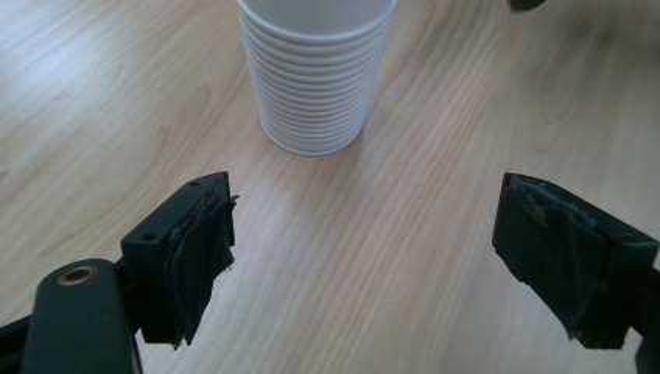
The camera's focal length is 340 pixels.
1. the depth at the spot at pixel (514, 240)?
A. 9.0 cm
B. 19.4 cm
A. 9.0 cm
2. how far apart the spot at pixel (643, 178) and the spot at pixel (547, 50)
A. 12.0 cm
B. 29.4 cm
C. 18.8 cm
A. 12.0 cm
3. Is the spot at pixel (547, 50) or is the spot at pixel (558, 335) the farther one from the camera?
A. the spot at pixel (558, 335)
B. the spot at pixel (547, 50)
B. the spot at pixel (547, 50)
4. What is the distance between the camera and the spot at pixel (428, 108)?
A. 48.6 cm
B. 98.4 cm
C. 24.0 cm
C. 24.0 cm
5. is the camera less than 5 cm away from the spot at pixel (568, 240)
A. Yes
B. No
B. No
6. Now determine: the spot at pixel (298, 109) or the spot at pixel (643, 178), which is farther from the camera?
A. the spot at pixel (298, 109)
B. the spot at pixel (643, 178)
B. the spot at pixel (643, 178)
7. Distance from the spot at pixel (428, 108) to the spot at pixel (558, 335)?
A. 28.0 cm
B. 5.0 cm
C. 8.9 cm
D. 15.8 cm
D. 15.8 cm
